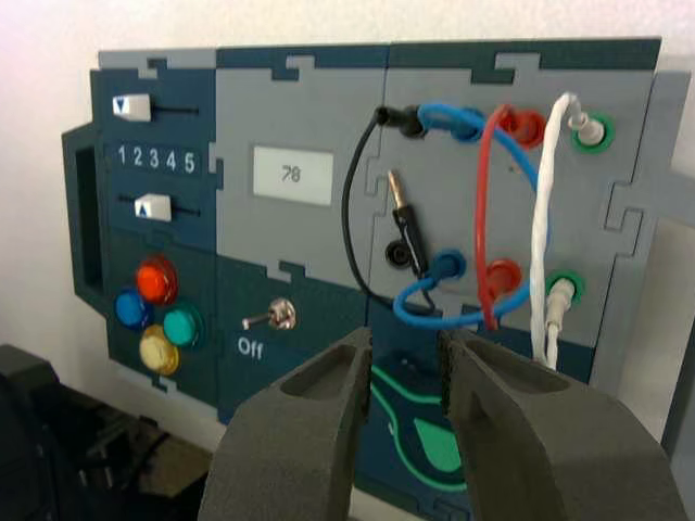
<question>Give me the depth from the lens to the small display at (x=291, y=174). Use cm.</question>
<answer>Around 23 centimeters</answer>
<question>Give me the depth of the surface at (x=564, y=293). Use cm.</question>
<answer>Around 16 centimeters</answer>
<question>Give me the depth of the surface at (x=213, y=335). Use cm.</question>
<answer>Around 28 centimeters</answer>
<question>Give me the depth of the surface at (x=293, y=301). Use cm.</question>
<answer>Around 24 centimeters</answer>
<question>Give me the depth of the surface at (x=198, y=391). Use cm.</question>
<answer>Around 30 centimeters</answer>
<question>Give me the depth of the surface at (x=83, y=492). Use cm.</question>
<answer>Around 37 centimeters</answer>
